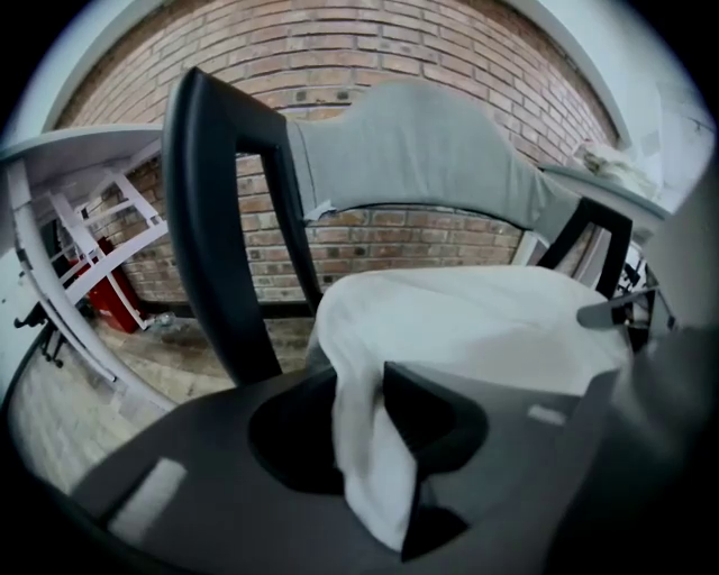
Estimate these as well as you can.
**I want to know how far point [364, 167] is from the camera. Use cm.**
23.5 centimeters.

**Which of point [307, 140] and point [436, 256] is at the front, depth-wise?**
Point [307, 140].

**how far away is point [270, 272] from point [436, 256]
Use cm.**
64.6 centimeters.

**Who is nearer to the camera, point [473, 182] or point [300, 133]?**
Point [300, 133].

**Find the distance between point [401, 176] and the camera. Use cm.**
27.8 centimeters.

